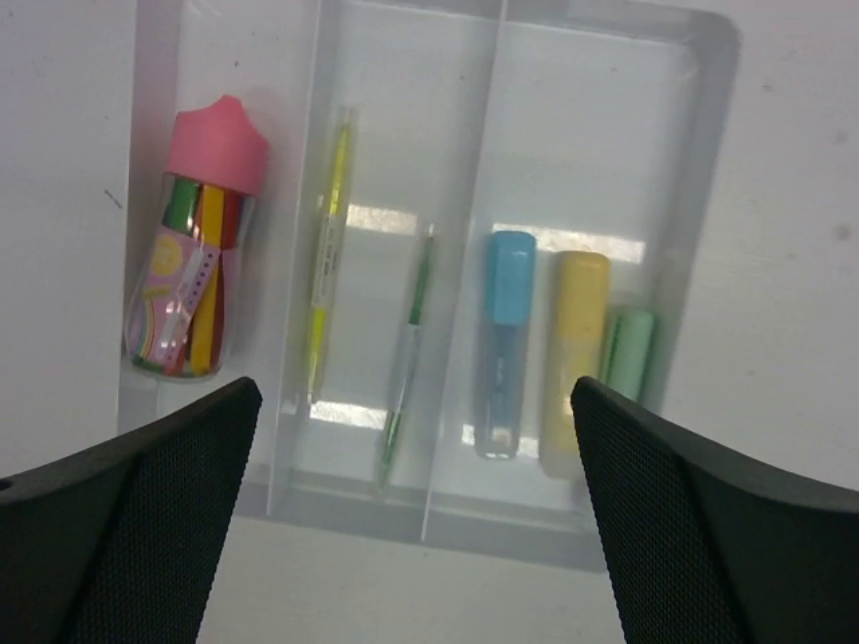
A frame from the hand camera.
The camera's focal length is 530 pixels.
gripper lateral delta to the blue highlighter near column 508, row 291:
Right: 0.043 meters.
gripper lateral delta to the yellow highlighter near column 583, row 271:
Right: 0.079 meters.
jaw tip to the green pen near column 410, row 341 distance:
0.132 meters.
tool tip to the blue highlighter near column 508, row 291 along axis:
0.103 meters.
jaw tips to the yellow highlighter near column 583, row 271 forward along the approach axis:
0.107 meters.
